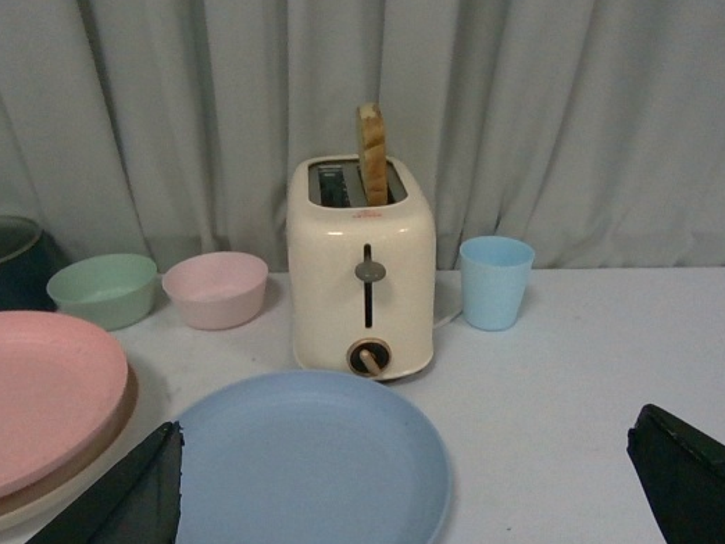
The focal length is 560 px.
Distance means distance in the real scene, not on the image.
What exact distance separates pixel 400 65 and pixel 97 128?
0.331 metres

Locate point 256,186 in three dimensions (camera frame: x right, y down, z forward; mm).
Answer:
(-123, -98, 640)

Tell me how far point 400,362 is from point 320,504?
0.496ft

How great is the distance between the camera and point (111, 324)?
0.593 m

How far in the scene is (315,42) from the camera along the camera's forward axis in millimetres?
569

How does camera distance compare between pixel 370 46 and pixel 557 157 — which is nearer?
pixel 370 46

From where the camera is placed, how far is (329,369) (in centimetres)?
49.5

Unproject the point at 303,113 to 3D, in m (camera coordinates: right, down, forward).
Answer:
(-0.064, -0.169, 0.598)

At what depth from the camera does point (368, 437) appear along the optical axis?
45.1 centimetres

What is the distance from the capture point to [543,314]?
63.3 cm

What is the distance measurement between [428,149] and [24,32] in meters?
0.420

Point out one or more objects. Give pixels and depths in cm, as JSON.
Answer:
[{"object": "light blue cup", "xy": [497, 282], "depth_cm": 56.7}, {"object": "blue plate", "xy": [303, 482], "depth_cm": 40.9}]

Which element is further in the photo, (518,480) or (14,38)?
(14,38)

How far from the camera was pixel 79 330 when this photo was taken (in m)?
0.527

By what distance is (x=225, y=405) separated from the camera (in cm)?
46.5

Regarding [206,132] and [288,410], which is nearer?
[288,410]

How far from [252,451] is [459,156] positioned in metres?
0.393

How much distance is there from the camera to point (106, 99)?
0.596m
